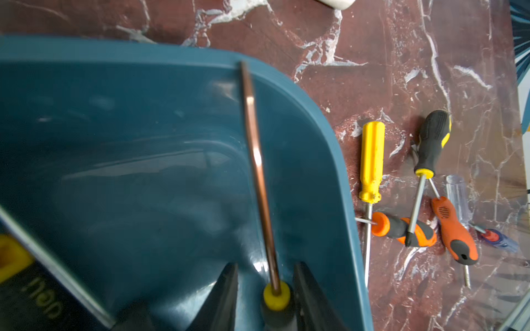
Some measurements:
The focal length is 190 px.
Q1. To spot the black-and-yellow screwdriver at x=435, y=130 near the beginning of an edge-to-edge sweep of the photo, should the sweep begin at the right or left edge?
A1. right

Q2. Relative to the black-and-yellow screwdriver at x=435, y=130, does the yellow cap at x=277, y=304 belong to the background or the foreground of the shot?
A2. the foreground

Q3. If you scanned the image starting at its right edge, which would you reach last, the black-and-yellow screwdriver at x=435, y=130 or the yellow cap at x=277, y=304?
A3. the yellow cap

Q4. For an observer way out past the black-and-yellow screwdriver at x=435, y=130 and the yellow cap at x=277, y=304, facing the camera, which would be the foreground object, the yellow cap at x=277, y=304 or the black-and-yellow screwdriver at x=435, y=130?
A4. the black-and-yellow screwdriver

